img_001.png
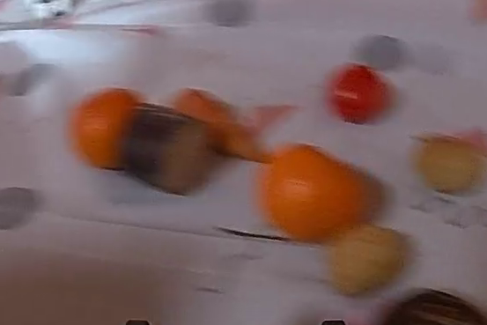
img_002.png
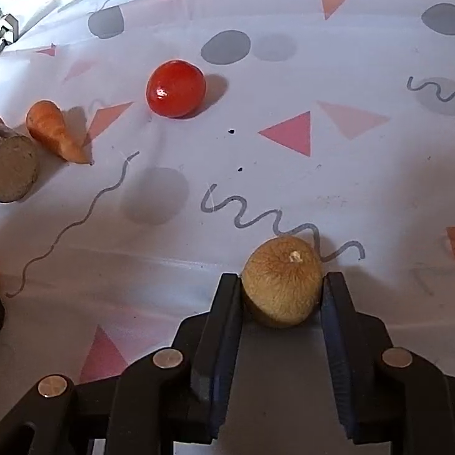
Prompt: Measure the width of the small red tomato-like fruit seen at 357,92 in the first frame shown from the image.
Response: 3.0 cm or so.

